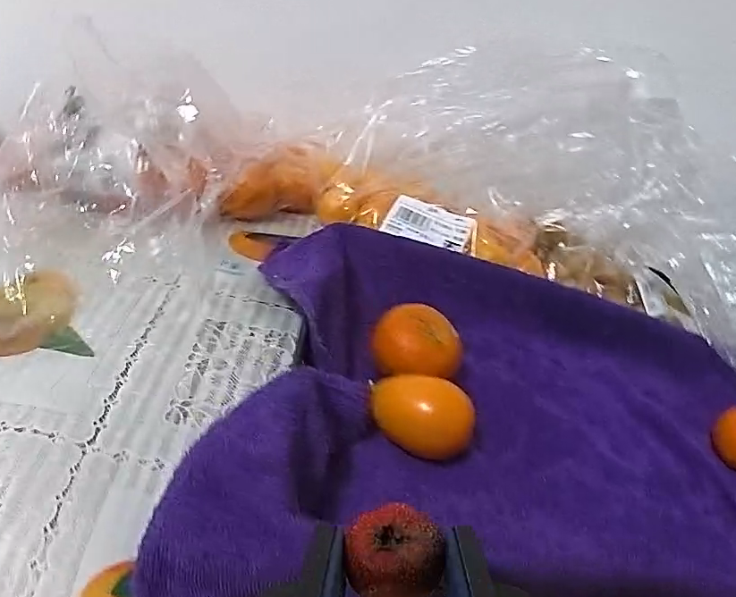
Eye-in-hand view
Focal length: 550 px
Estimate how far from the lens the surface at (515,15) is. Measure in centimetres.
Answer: 40.8 cm
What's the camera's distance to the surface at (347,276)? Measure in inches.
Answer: 11.4 in
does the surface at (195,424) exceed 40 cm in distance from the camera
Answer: no
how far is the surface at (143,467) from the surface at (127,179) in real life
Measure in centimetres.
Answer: 17.1 cm
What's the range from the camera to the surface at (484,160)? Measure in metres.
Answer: 0.406 m
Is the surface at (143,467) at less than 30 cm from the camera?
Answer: yes
